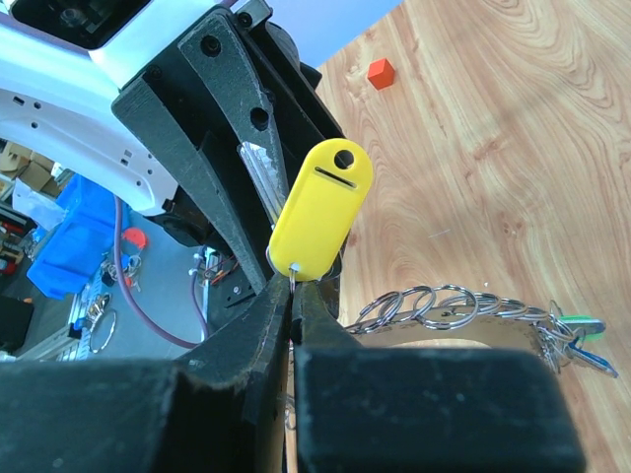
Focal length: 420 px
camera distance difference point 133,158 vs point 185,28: 0.292 meters
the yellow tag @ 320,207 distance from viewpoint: 0.134 meters
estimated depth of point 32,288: 3.941 meters
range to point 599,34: 0.391 meters
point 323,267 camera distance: 0.142 meters
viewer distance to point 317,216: 0.135 meters
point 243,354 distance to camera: 0.080 meters
